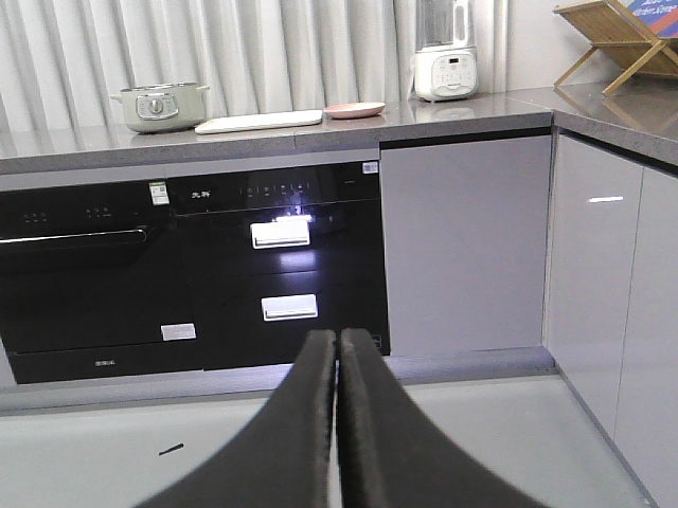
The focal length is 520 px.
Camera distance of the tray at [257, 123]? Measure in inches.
62.1 inches
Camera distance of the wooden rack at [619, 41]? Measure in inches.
64.6 inches
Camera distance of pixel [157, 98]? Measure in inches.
62.0 inches
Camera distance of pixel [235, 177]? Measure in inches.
57.1 inches
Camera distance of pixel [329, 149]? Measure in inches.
56.0 inches
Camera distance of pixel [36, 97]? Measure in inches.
80.0 inches
